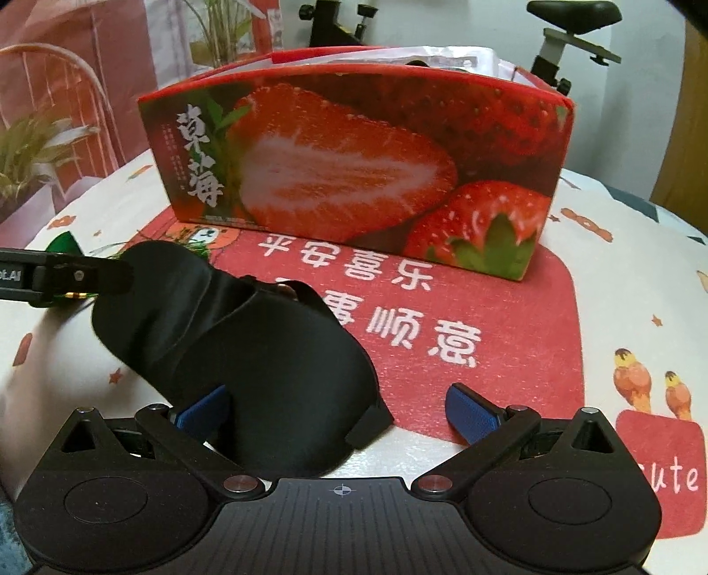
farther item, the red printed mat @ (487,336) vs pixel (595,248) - Pixel (595,248).
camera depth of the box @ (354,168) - 18 cm.
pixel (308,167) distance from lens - 19 cm.
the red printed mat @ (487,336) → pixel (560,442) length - 11 cm.
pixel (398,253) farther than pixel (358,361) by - 7 cm.
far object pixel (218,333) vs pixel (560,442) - Pixel (218,333).
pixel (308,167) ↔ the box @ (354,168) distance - 3 cm.
